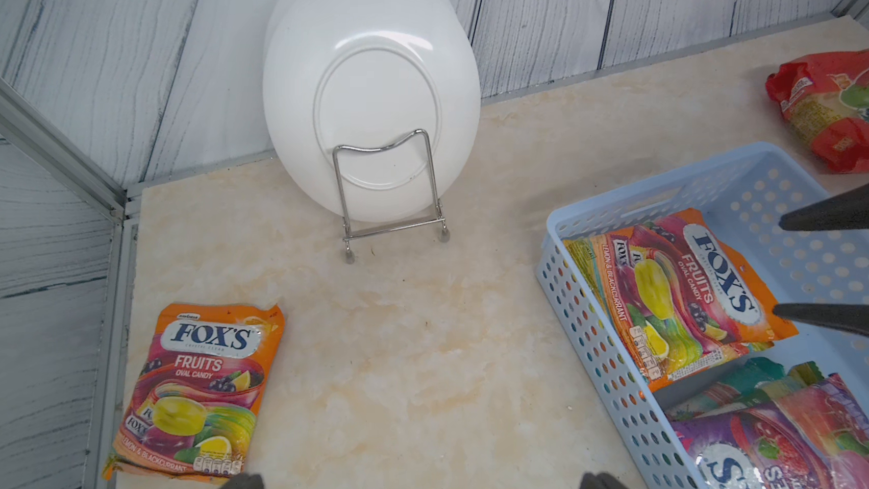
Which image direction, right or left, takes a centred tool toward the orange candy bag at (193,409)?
Left.

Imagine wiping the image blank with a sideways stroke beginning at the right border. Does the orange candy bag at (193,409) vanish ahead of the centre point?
No.

